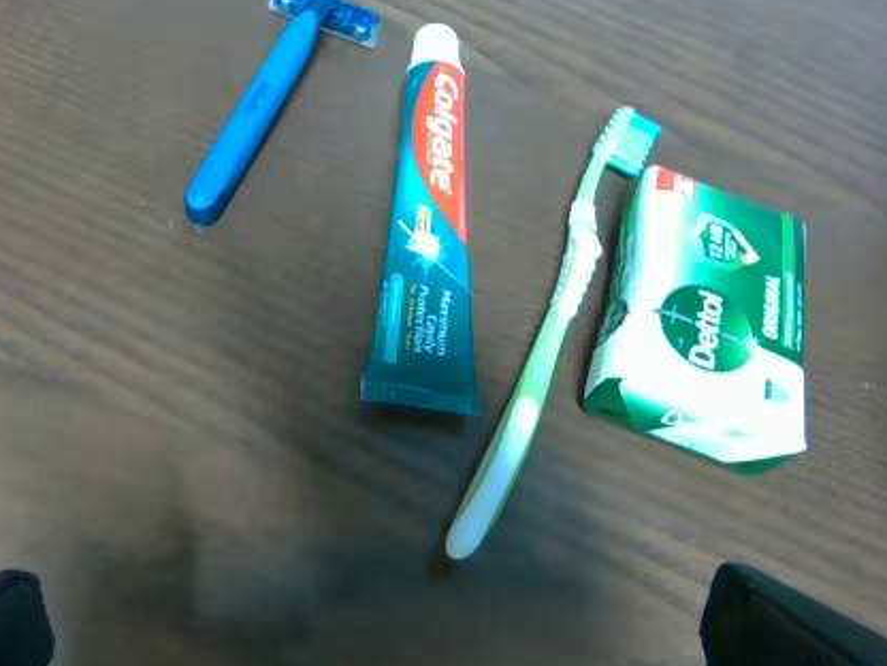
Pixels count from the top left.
Question: Looking through the wrist camera, on which side of the gripper would you find the green-labelled packet at pixel (698, 363): left or right?
Answer: right

Question: If the toothpaste tube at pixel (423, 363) tows the green-labelled packet at pixel (698, 363) behind it, which way is the pair heading in the image, left or right?
Answer: left

